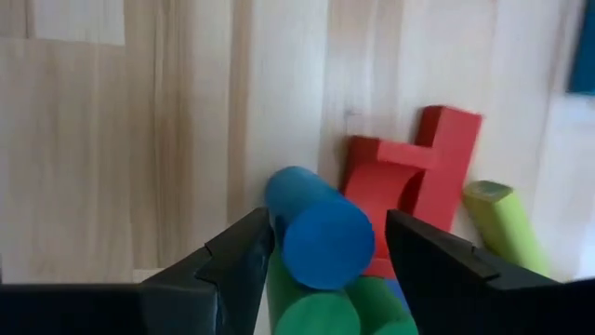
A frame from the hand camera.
Would moving right or moving left take the gripper away from the red block seen at (405, 177)?
left
Which direction, right or left, gets the red block seen at (405, 177) over to the green block seen at (309, 312)?
left
In this photo, which way must the green block seen at (309, 312) travel vertically to reach the red block seen at (405, 177): up or down?
up
Gripper fingertips to the blue cylinder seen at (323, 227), straight line: more than 3 centimeters? Answer yes or no.
no
Is the red block seen at (405, 177) positioned nearer to the camera than the green block seen at (309, 312), or farther away from it? Answer with closer or farther.
farther
